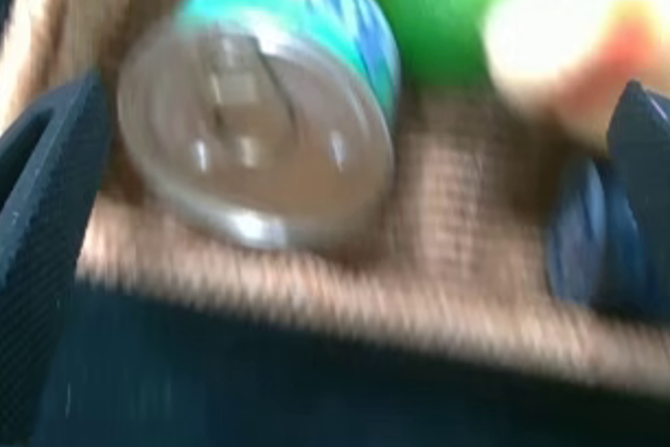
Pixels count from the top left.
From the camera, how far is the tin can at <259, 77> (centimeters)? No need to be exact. 15 cm.
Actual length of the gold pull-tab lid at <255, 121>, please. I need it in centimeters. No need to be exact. Around 3 cm long.
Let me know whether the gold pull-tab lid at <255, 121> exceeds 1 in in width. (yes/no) no
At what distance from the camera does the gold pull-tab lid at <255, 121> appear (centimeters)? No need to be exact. The camera is 15 cm from the gold pull-tab lid at <255, 121>.
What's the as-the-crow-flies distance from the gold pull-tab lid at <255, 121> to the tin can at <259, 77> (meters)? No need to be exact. Somewhere around 0.01 m.
